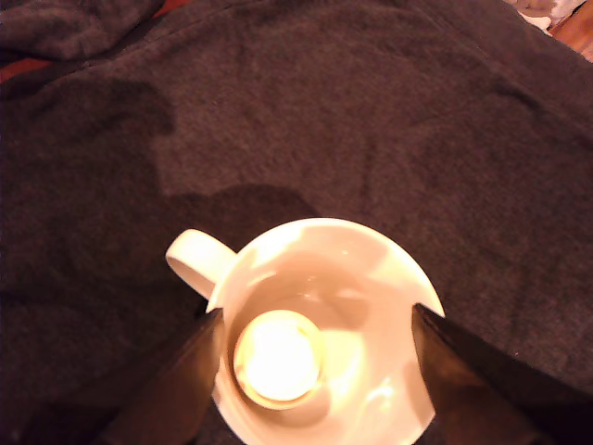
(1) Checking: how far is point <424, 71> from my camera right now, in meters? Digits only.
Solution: 0.279
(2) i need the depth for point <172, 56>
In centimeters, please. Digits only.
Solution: 25.3
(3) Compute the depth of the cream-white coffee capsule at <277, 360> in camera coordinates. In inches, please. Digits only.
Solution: 6.0
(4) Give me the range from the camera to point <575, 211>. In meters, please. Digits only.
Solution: 0.257
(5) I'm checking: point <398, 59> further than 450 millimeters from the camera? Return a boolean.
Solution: false
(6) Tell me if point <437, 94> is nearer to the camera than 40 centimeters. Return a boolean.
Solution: true
